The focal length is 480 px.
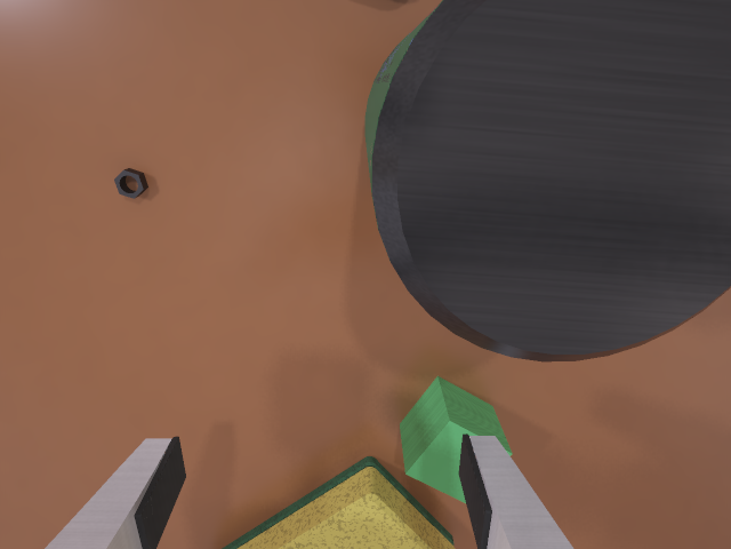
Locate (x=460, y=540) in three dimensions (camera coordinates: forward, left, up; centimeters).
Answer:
(26.0, -5.1, -14.2)

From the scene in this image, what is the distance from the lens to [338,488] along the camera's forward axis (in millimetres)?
231

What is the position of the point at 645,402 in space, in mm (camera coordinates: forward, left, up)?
(228, -132, -60)

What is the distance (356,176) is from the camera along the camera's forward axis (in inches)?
7.40

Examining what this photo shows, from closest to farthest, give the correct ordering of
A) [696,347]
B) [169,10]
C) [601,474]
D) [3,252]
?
[169,10] → [3,252] → [696,347] → [601,474]

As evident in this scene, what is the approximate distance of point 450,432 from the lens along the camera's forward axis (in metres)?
0.194

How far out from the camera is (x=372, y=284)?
0.671ft

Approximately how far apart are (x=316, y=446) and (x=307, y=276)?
0.089 metres

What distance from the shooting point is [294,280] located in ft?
0.668

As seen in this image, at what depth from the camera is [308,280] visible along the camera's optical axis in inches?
8.01

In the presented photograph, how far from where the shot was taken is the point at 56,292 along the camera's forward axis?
8.03 inches

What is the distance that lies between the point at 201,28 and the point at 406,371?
0.520 feet

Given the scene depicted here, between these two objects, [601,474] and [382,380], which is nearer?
[382,380]

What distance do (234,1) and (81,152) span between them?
8.0 cm

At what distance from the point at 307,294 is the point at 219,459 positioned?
9.9 cm

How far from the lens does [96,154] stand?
0.184 metres

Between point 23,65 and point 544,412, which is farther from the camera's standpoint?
point 544,412
